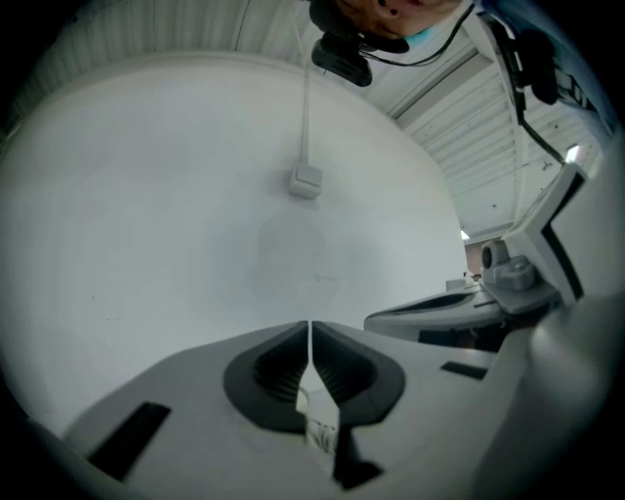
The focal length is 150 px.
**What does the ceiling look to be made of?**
Corrugated metal

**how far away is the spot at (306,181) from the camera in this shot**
Approx. 37.6 cm.

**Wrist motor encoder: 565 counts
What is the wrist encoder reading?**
565 counts

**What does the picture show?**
A fisheye view past a pale gripper with dark pads towards a white wall with a small box on it, with part of a person's face at the top and white equipment on the right.

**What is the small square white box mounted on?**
The white wall

